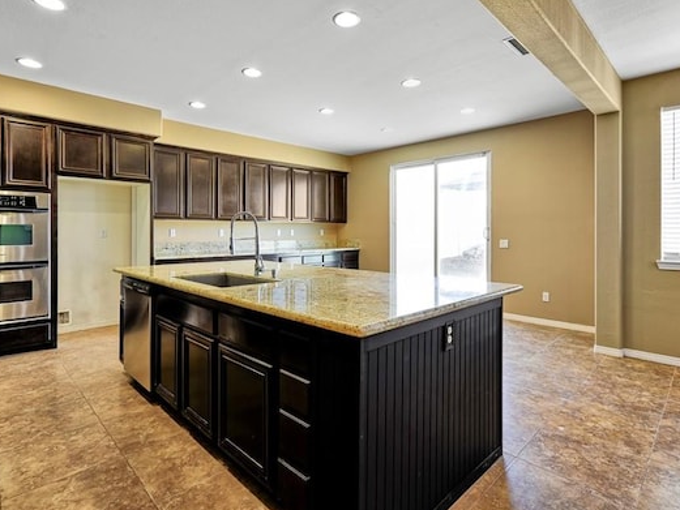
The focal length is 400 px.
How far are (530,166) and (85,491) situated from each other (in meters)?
5.43

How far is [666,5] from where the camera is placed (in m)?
2.57

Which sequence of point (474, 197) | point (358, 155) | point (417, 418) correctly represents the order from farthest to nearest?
point (358, 155) → point (474, 197) → point (417, 418)

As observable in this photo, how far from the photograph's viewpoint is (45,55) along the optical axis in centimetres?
328

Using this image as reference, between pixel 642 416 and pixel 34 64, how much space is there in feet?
17.7

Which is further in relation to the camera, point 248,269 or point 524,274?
point 524,274

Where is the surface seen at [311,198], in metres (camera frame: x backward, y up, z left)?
(-7.05, 0.98, 0.51)

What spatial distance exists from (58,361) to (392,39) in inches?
159

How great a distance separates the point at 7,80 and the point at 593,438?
5510 millimetres

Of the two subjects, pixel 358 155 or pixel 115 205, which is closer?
pixel 115 205

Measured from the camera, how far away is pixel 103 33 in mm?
2915

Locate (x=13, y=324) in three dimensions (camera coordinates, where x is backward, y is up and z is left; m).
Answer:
(-3.86, -0.67, 3.16)

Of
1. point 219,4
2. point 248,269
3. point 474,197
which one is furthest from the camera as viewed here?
point 474,197

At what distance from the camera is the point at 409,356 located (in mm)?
1568

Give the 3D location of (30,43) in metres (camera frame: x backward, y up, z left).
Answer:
(-3.07, 1.63, 2.38)

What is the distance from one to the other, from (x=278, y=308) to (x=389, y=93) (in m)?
3.28

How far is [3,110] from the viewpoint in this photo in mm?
3737

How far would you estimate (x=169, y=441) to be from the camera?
90.7 inches

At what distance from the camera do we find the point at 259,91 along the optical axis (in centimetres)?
417

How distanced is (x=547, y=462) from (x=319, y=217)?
18.3ft

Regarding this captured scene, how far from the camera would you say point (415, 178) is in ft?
21.6

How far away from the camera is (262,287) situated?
2.23 m

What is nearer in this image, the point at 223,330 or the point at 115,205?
the point at 223,330
